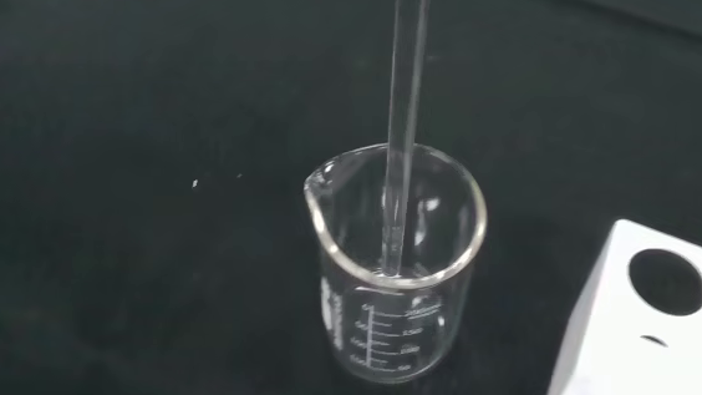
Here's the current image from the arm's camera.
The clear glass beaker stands four inches high.
